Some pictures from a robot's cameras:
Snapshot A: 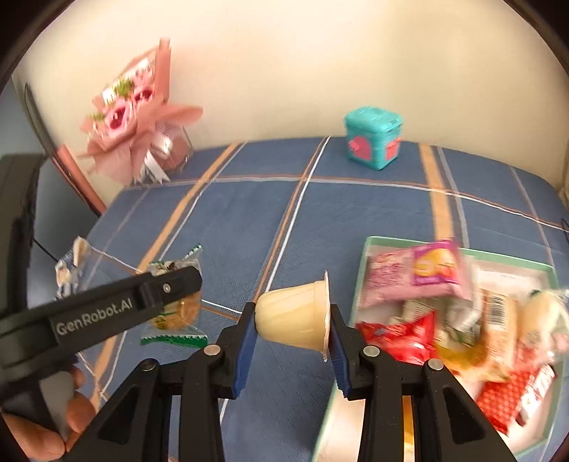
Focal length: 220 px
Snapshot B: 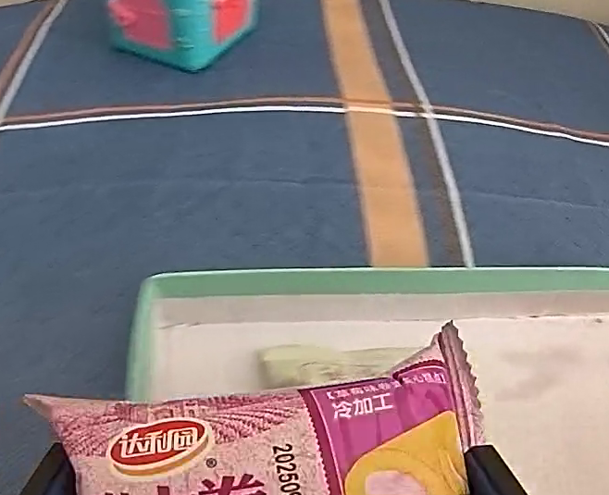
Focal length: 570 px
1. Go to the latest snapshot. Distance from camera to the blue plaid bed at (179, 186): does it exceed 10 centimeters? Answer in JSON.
{"value": true}
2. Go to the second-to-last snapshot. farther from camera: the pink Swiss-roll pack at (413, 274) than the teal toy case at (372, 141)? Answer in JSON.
{"value": false}
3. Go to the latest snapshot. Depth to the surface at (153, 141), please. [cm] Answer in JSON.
{"value_cm": 27.3}
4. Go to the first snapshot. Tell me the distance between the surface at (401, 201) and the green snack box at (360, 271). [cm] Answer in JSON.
{"value_cm": 14.2}
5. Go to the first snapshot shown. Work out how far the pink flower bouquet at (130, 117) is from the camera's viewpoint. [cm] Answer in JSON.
{"value_cm": 30.1}
